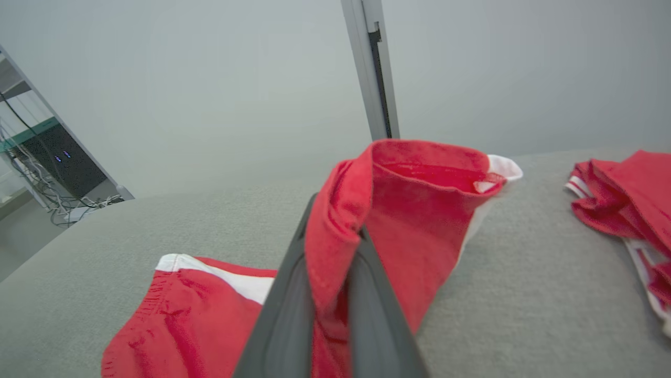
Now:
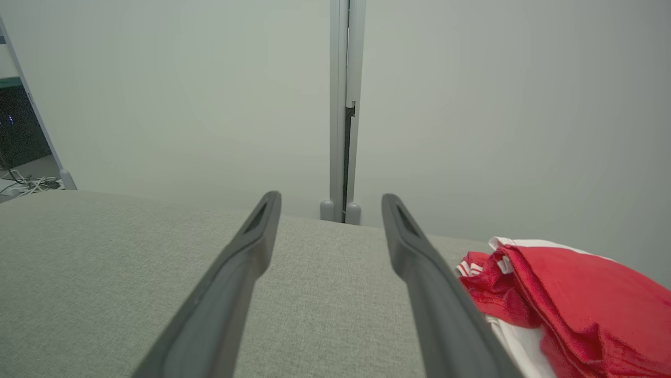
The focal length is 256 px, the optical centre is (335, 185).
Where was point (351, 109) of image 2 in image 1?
[375, 33]
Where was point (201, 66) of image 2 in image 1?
[199, 39]
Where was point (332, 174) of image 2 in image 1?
[369, 118]
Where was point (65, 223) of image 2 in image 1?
[119, 234]
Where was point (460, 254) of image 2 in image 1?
[563, 170]
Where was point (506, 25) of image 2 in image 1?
out of view
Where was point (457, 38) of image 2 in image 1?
out of view
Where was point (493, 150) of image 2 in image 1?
[570, 31]
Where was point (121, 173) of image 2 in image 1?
[166, 175]
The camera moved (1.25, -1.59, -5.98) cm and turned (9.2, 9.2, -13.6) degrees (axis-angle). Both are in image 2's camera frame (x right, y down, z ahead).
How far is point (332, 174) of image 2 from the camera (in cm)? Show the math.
Match in image 1: (369, 118)
Lens distortion: small
With the camera's turn undone = (369, 118) rotated by (-9.2, -9.2, 13.6) degrees = (337, 165)
Parallax in y = 165 - 174 = -9 px, too small to triangulate
Depth by eye: about 65.1 cm
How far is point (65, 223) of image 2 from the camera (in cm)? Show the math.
Match in image 1: (119, 234)
Lens distortion: too large to triangulate
Depth by eye: about 37.2 cm
